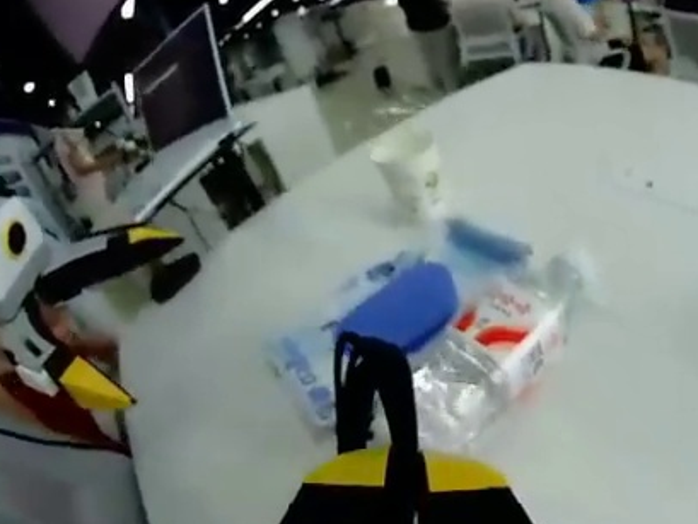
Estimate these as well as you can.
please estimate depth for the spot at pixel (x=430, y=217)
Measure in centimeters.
Approximately 38.5 cm.
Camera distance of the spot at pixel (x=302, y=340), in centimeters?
Around 29.3 cm.
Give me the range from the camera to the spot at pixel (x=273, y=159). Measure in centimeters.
The camera is 190.5 cm from the spot at pixel (x=273, y=159).
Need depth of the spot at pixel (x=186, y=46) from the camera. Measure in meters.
The spot at pixel (x=186, y=46) sits about 0.537 m away.
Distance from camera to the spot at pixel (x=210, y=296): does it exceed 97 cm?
no
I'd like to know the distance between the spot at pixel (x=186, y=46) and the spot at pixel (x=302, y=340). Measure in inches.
It comes to 23.3 in.
